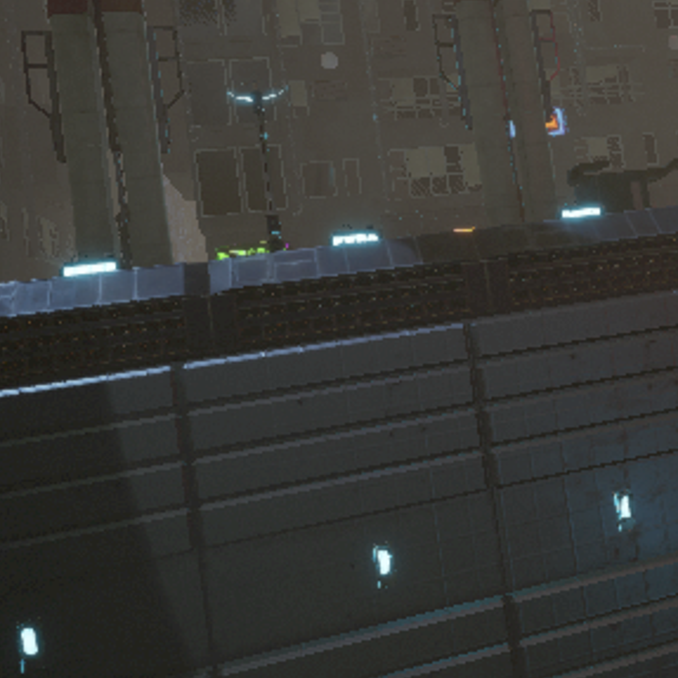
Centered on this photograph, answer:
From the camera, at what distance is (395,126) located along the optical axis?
27.6 meters

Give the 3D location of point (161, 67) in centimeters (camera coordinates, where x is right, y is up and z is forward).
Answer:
(-649, 1058, 3028)

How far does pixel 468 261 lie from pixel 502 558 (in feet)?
21.7

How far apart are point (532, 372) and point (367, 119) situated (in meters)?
14.6

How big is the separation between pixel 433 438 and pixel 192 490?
495 centimetres

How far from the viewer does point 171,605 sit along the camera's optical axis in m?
16.3

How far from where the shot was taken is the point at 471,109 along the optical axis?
21152 mm

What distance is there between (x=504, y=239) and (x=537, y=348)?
2.74 metres

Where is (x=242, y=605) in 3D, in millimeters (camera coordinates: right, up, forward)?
(-1695, -5232, 16394)

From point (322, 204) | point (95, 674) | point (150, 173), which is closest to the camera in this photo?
point (95, 674)

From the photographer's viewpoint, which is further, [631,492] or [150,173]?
[150,173]

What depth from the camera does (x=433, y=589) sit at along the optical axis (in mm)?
16528

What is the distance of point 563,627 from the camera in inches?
655

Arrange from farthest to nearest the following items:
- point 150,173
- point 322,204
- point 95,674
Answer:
1. point 322,204
2. point 150,173
3. point 95,674

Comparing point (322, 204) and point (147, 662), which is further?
point (322, 204)

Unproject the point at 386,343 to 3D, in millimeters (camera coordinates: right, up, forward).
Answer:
(1135, -48, 16284)

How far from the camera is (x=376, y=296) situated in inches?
670

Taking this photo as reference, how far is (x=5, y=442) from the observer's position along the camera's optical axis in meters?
16.1

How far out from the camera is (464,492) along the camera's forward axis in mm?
16340

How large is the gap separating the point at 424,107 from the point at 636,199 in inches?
405

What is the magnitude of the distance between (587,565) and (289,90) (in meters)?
19.1

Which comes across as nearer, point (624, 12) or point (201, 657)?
point (201, 657)

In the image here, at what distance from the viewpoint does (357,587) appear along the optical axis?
1648 cm
